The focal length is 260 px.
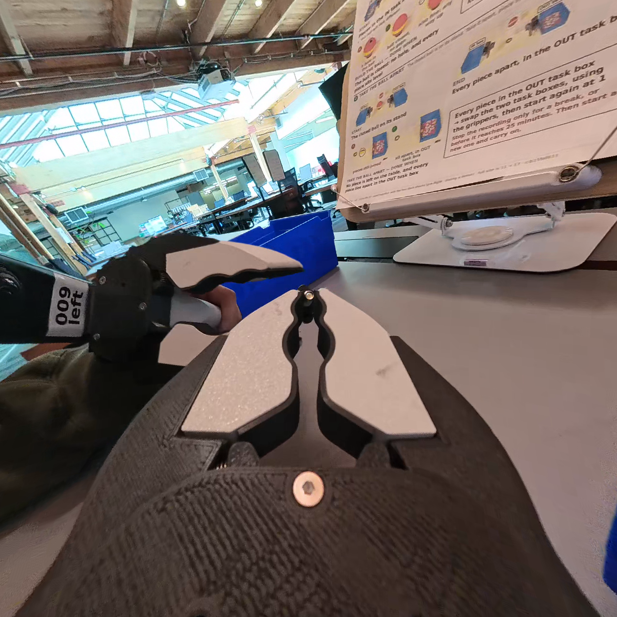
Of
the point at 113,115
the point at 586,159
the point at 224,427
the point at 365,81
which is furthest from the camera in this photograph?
the point at 113,115

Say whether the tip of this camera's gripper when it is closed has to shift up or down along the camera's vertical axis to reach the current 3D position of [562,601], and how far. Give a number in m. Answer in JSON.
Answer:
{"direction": "down", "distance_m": 0.053}

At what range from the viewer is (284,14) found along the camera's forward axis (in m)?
4.26

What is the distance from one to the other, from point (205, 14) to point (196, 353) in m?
5.88

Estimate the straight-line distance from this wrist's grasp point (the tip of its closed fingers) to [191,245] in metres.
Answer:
0.09

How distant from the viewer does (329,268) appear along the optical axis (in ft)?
1.59

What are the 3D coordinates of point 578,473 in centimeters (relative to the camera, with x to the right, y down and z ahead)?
(13.4, 8.2, 12.9)

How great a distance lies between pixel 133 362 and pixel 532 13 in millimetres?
413

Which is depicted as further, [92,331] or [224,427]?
[92,331]

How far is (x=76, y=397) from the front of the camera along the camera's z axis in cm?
22.8

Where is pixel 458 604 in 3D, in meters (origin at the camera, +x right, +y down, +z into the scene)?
(0.022, 0.043, 0.038)

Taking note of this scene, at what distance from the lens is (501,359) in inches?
7.88

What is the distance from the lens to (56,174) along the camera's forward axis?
4.91 meters

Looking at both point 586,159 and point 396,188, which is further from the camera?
point 396,188

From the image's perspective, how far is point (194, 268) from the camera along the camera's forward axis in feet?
0.55

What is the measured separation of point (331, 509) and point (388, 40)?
1.496 ft

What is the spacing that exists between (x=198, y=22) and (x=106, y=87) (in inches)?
68.39

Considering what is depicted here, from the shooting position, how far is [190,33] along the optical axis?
422.0 cm

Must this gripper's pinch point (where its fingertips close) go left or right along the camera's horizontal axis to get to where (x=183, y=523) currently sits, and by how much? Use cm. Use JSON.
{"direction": "left", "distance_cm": 2.2}

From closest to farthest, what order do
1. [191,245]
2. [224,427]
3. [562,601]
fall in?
1. [562,601]
2. [224,427]
3. [191,245]

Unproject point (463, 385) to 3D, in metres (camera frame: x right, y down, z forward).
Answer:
(0.114, 0.057, 0.191)

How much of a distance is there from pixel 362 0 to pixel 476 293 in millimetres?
411

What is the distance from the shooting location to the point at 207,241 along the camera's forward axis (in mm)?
168

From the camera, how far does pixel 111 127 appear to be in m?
4.94

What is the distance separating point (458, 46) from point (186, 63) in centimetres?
617.2

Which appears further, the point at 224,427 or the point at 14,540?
the point at 14,540

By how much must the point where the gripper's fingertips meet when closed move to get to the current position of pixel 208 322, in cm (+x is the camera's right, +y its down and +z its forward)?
(-8.4, 1.9, 7.2)
